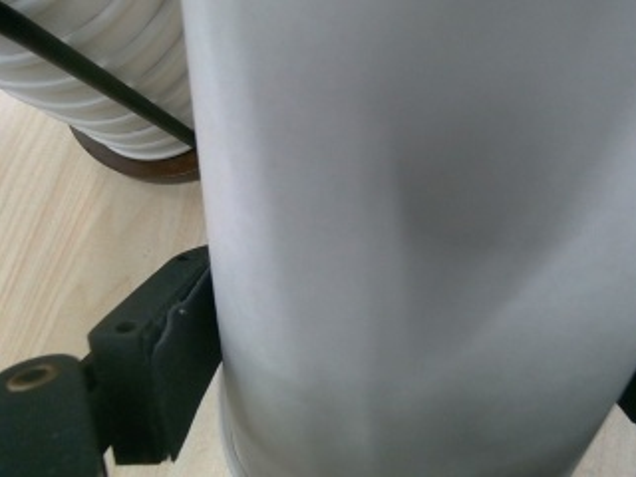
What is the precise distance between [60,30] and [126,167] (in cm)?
9.8

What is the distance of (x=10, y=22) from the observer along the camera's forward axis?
102 mm

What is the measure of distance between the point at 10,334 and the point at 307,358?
0.697 ft

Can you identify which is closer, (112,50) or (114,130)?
(112,50)

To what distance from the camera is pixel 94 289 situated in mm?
213

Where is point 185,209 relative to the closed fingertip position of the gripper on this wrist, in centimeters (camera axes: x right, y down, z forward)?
(-8.2, -2.1, 10.1)

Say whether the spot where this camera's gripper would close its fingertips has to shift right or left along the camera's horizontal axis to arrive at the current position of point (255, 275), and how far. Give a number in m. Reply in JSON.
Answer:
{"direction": "left", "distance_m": 0.028}

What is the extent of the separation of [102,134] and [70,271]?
0.246 ft

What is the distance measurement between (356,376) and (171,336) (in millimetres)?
28

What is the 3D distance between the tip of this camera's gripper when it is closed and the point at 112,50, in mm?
102

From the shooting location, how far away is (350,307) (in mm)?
54

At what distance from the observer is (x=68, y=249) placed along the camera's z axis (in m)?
0.218

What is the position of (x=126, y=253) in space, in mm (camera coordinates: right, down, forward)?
(-91, 7, 214)

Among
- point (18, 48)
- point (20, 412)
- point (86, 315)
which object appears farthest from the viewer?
point (86, 315)

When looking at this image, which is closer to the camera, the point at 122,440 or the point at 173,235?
the point at 122,440

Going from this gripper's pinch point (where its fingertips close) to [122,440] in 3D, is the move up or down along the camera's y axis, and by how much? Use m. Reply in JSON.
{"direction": "down", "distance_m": 0.022}

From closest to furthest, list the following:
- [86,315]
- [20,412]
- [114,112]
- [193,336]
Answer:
1. [20,412]
2. [193,336]
3. [114,112]
4. [86,315]

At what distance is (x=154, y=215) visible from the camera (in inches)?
8.45

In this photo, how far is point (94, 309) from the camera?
0.211 meters

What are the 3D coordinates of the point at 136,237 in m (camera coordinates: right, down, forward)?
(-0.086, 0.000, 0.214)

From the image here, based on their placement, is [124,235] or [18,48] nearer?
[18,48]

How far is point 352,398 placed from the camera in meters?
0.060

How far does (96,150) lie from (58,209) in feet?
0.121

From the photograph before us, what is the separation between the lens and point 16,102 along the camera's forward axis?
236mm

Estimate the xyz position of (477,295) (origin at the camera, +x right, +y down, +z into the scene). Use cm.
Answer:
(1.9, 0.7, 5.0)

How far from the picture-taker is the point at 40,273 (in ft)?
0.715

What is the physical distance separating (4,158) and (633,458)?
0.323 metres
